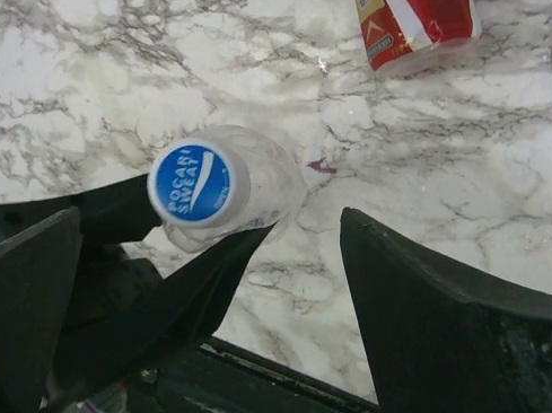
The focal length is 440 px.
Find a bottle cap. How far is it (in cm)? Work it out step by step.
Location: (198, 183)
Edges: (150, 175), (249, 192)
Size in the image = √((249 - 150)² + (192 - 175)²) = 100 px
Real size ≈ 3.2 cm
Distance = focal length · real size / size in the image = 440 · 3.2 / 100 = 14.1 cm
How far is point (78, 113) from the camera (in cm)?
55.4
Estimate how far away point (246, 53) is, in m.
0.426
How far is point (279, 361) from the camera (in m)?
0.451
